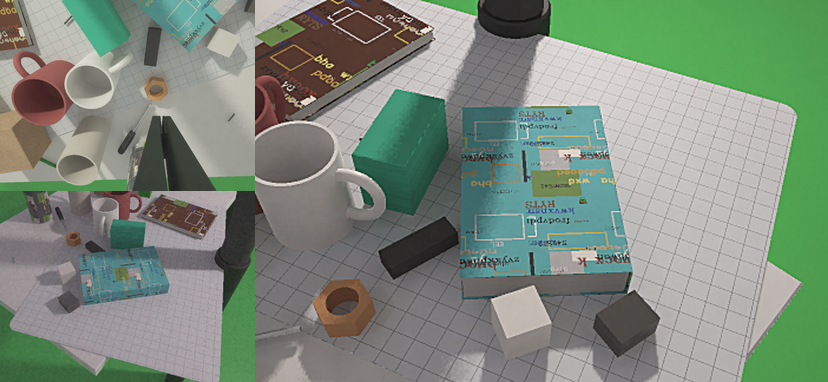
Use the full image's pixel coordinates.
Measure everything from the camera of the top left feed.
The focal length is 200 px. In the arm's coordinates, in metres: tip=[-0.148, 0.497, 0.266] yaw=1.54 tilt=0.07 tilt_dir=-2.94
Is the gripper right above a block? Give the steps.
Block: pixel (152, 46)
Going straight down, the gripper lands at: (151, 44)
Offset right in the picture ~ 0.002 m
Offset up in the picture ~ -0.003 m
Picture right, in the arm's axes = (cos(yaw), sin(yaw)) = (cos(1.54), sin(1.54)) = (0.031, 1.000)
Picture up, in the arm's axes = (-sin(yaw), cos(yaw)) = (-1.000, 0.031)
Move = offset right * picture right + offset up * picture up = 0.002 * (0.031, 1.000) + (-0.003) * (-1.000, 0.031) = (0.003, 0.002) m
Target = tip + move = (-0.148, 0.497) + (0.003, 0.002) = (-0.145, 0.499) m
Length of the move = sqrt(0.003**2 + 0.002**2) = 0.004 m
Lined up (within 0.02 m)? 0.004 < 0.02, so yes
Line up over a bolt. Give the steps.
Bolt: pixel (67, 19)
Going straight down, the gripper lands at: (151, 44)
Offset right in the picture ~ -0.139 m
Offset up in the picture ~ 0.037 m
Picture right, in the arm's axes = (cos(yaw), sin(yaw)) = (cos(1.54), sin(1.54)) = (0.031, 1.000)
Picture up, in the arm's axes = (-sin(yaw), cos(yaw)) = (-1.000, 0.031)
Move = offset right * picture right + offset up * picture up = -0.139 * (0.031, 1.000) + 0.037 * (-1.000, 0.031) = (-0.041, -0.138) m
Target = tip + move = (-0.148, 0.497) + (-0.041, -0.138) = (-0.189, 0.359) m
Length of the move = sqrt((-0.041)**2 + (-0.138)**2) = 0.144 m
Lined up before moving (within 0.02 m)? 0.144 >= 0.02, so no
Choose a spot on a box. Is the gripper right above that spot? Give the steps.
Box: pixel (97, 17)
Going straight down, the gripper lands at: (151, 44)
Offset right in the picture ~ -0.076 m
Offset up in the picture ~ 0.045 m
Picture right, in the arm's axes = (cos(yaw), sin(yaw)) = (cos(1.54), sin(1.54)) = (0.031, 1.000)
Picture up, in the arm's axes = (-sin(yaw), cos(yaw)) = (-1.000, 0.031)
Move = offset right * picture right + offset up * picture up = -0.076 * (0.031, 1.000) + 0.045 * (-1.000, 0.031) = (-0.047, -0.075) m
Target = tip + move = (-0.148, 0.497) + (-0.047, -0.075) = (-0.195, 0.422) m
Length of the move = sqrt((-0.047)**2 + (-0.075)**2) = 0.089 m
Lined up (within 0.02 m)? 0.089 >= 0.02, so no
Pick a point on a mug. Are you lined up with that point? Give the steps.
Mug: pixel (93, 80)
Going straight down, the gripper lands at: (151, 44)
Offset right in the picture ~ -0.106 m
Offset up in the picture ~ -0.071 m
Picture right, in the arm's axes = (cos(yaw), sin(yaw)) = (cos(1.54), sin(1.54)) = (0.031, 1.000)
Picture up, in the arm's axes = (-sin(yaw), cos(yaw)) = (-1.000, 0.031)
Move = offset right * picture right + offset up * picture up = -0.106 * (0.031, 1.000) + (-0.071) * (-1.000, 0.031) = (0.068, -0.108) m
Target = tip + move = (-0.148, 0.497) + (0.068, -0.108) = (-0.080, 0.389) m
Length of the move = sqrt(0.068**2 + (-0.108)**2) = 0.128 m
Lined up (within 0.02 m)? 0.128 >= 0.02, so no
